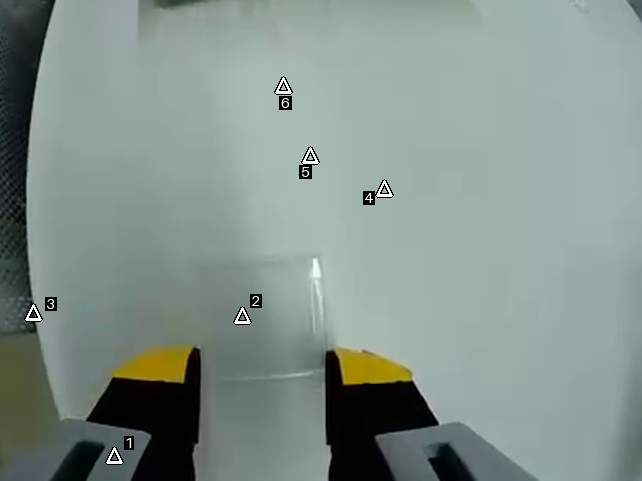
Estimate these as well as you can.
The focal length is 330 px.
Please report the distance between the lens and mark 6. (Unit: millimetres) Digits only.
144
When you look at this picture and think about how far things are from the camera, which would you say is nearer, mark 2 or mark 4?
mark 2
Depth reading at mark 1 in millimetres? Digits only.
48
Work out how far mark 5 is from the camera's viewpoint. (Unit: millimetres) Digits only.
140
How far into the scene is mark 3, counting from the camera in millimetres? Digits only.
106
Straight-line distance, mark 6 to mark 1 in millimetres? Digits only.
155
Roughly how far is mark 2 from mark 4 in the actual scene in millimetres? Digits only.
81
